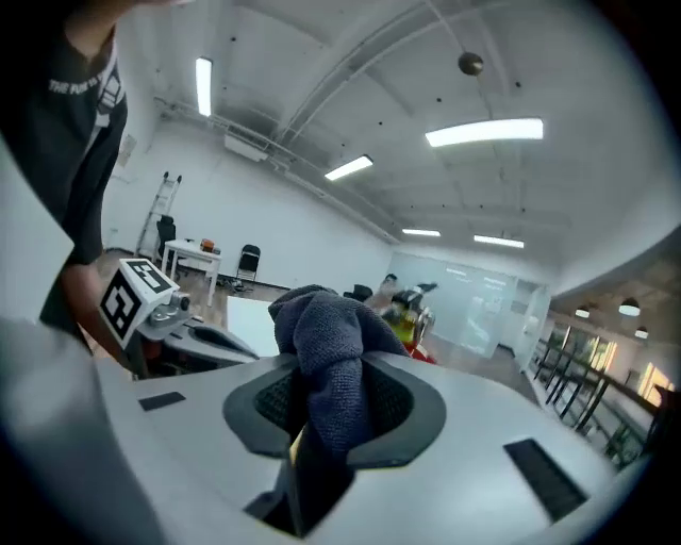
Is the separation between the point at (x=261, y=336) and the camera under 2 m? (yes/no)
yes
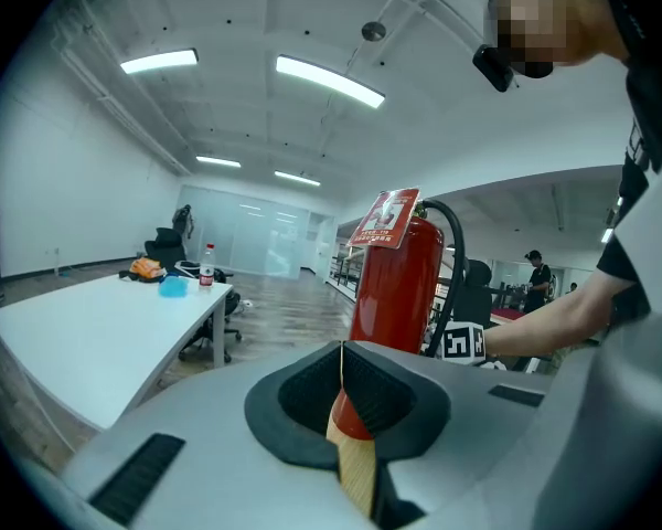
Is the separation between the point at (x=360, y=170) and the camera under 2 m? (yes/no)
no
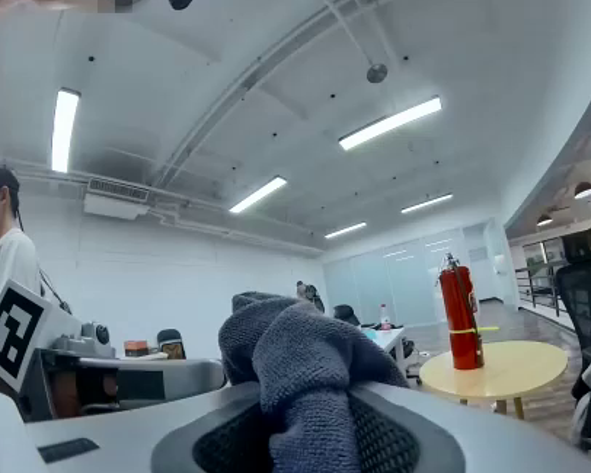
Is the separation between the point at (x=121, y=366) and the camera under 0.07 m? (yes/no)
no
